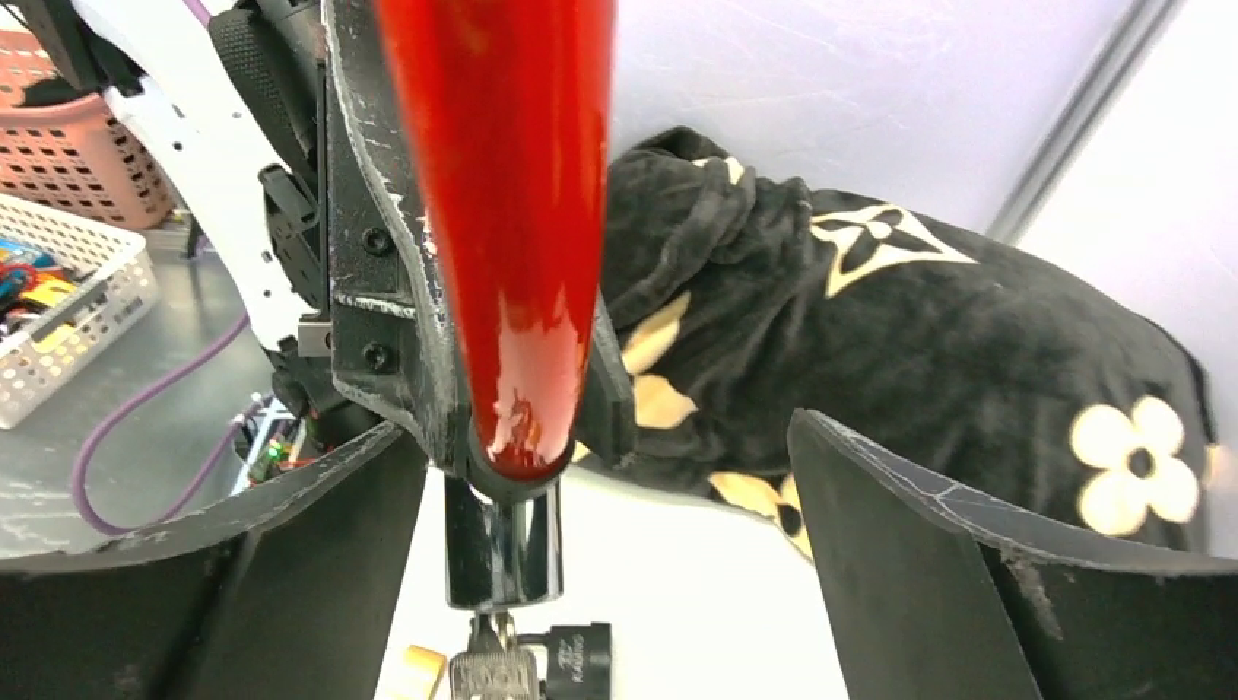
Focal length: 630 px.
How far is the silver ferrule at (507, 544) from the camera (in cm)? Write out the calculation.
Real size: about 2.2 cm
Edge pixels: (446, 544), (559, 544)
Apparent size = 559 - 446 = 113 px
Distance from the camera = focal length * real size / apparent size = 630 * 2.2 / 113 = 12.3 cm
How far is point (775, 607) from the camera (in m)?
0.524
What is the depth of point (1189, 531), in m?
0.436
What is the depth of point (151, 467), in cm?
56.4
